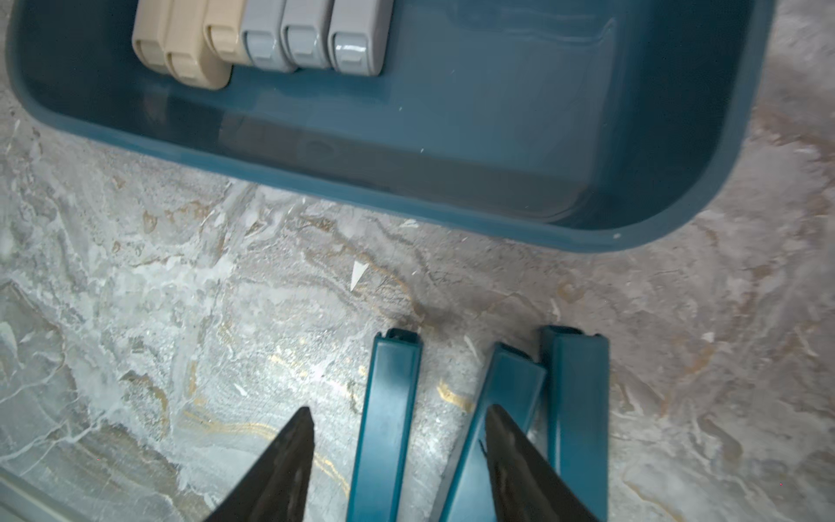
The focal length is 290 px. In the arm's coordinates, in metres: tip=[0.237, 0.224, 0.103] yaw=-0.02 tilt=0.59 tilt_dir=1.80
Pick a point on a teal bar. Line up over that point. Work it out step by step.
Teal bar: at (395, 354)
Where the gripper would land: (422, 372)
Offset right in the image: about -0.014 m
Offset up in the image: about 0.009 m
Image right, in the arm's axes = (cos(yaw), sin(yaw)) = (cos(-0.02), sin(-0.02)) = (1.000, -0.020)
Image up, in the arm's axes = (-sin(yaw), cos(yaw)) = (0.020, 1.000)
Move = offset right * image right + offset up * image up = -0.014 * (1.000, -0.020) + 0.009 * (0.020, 1.000) = (-0.014, 0.009) m
Goal = tip + move = (0.237, 0.224) + (-0.014, 0.009) = (0.223, 0.233) m
Length of the move = sqrt((-0.014)^2 + 0.009^2) = 0.017 m
Lined up already (within 0.02 m)? 0.017 < 0.02, so yes
